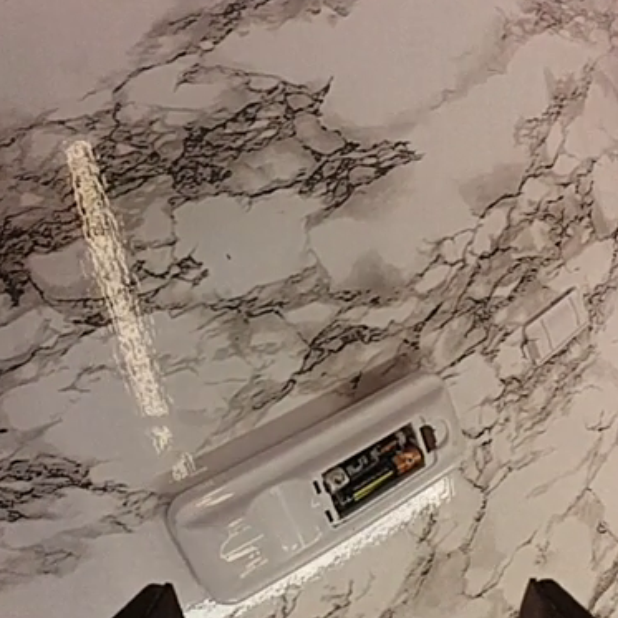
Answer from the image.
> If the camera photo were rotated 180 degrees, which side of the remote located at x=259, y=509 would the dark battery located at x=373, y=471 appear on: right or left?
left
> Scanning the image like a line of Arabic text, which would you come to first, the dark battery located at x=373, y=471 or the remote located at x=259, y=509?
the dark battery
